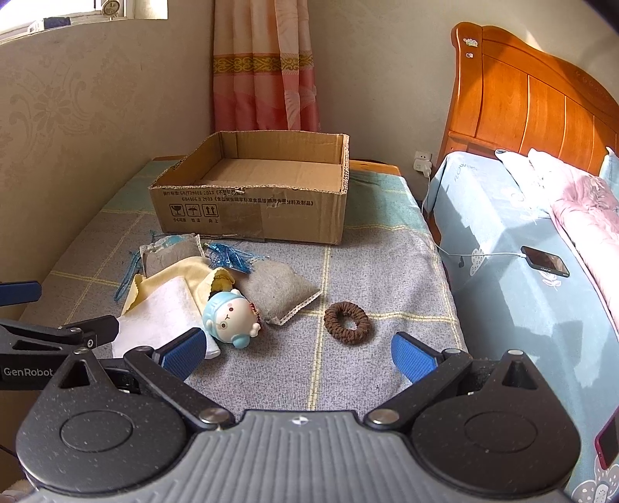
distance from the yellow cloth at (203,280) to the brown scrunchie at (349,310) (centimetres)? Roughly is fine. Don't use digits. -> fifteen centimetres
How wide is the blue-white plush toy, so I know how far to open the claw (centimetres)? Roughly is fine. Don't use digits. -> five centimetres
I'd like to know which is nearer the camera: the white cloth at (168,311) or the wooden headboard. -> the white cloth
